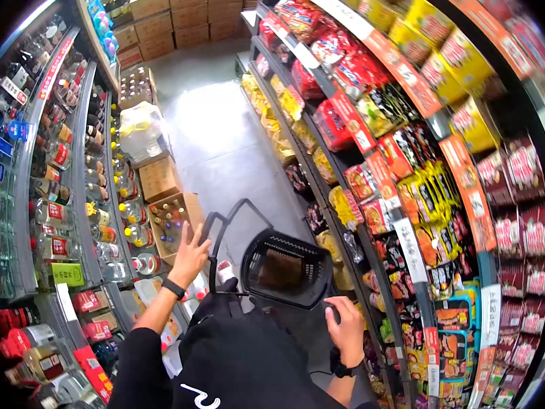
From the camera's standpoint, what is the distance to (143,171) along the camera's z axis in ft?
3.78

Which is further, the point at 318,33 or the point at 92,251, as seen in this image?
the point at 318,33

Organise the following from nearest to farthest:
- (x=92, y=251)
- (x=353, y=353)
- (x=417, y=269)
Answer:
(x=353, y=353)
(x=92, y=251)
(x=417, y=269)

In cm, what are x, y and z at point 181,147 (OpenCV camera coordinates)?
(-72.8, -45.5, 152.4)

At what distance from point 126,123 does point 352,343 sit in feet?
4.36

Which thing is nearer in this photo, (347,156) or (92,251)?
(92,251)

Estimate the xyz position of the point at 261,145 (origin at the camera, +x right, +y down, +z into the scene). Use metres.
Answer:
(-0.088, -0.457, 1.588)

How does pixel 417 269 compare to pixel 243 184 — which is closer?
pixel 417 269

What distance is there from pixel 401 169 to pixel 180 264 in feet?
2.36

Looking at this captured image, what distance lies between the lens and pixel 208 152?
1.53 metres

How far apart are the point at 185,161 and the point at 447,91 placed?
1.62 meters

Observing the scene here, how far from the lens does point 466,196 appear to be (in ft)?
1.15

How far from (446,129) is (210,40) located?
2635 millimetres

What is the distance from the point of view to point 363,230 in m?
0.87

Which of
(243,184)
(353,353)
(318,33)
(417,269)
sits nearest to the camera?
(353,353)

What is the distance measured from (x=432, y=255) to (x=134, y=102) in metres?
1.75

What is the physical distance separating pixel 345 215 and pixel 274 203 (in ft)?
2.35

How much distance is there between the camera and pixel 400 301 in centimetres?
75.7

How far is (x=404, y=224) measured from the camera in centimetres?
61.5

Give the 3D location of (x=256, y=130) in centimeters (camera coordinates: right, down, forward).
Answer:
(-12.7, -58.4, 157.3)

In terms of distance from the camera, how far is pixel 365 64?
1.941ft

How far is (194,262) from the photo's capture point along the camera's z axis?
1.645ft

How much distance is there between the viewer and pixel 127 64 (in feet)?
5.25
